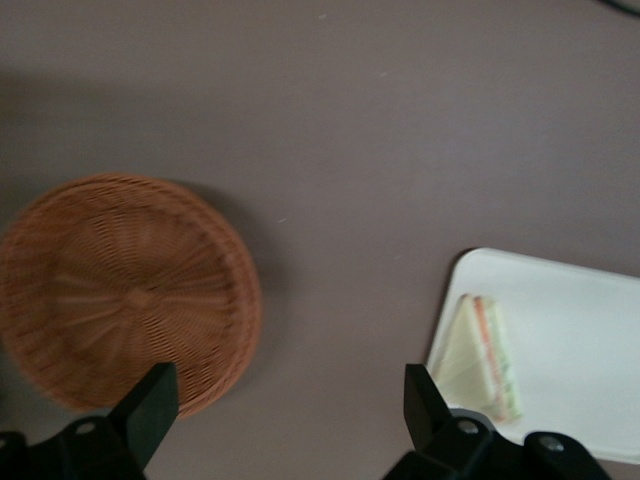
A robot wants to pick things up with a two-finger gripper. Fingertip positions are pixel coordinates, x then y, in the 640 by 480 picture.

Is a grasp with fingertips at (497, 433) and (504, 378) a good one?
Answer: No

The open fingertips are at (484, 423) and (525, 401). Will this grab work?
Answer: Yes

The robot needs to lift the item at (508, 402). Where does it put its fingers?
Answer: [[485, 384], [516, 427]]

